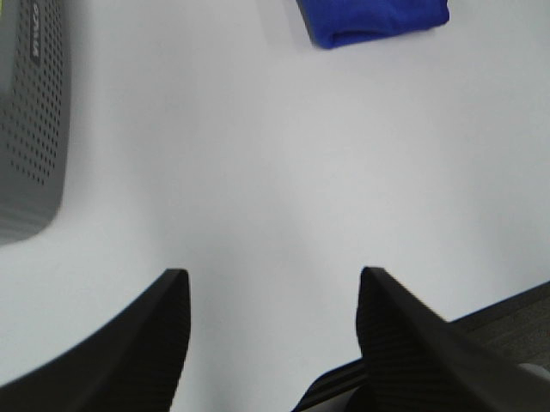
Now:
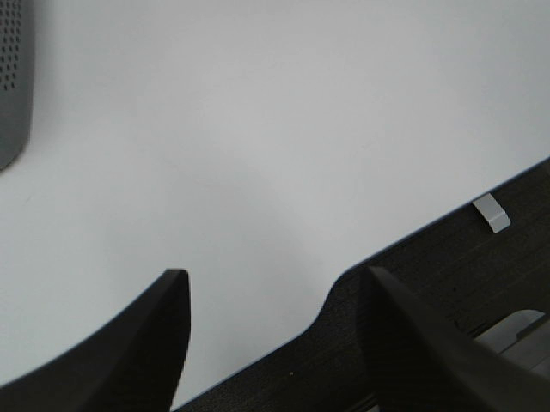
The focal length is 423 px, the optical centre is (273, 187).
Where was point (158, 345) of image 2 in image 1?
on the gripper
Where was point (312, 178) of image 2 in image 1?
[312, 281]
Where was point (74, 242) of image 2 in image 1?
[98, 313]
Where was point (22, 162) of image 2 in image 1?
[55, 225]
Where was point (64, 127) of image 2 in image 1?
[97, 194]
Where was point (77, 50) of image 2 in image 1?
[115, 108]
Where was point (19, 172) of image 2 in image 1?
[52, 236]
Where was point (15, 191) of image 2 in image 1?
[47, 255]
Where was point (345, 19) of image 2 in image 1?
[373, 118]
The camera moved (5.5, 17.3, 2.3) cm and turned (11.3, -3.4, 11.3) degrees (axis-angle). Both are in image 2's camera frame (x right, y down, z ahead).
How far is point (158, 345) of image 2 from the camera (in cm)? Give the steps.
In image 1: it moves with the camera, so can't triangulate
Estimated depth ≈ 9.2 cm
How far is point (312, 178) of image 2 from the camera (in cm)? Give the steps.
In image 1: (312, 281)
Lens distortion: small
Corrected for the turn = (312, 281) rotated by (-11.3, 3.4, -11.3) degrees = (368, 361)
Shift in y = 361 − 178 = 183 px
Pixels from centre = 361 − 187 = 174 px
Depth = (focal length × move down − pixels from centre × move ahead) ÷ shift = (423 × 17.3 − 174 × 2.3) ÷ 183 = (7317.9 − 400.2) ÷ 183 = 6917.7 ÷ 183 = 37.8 cm
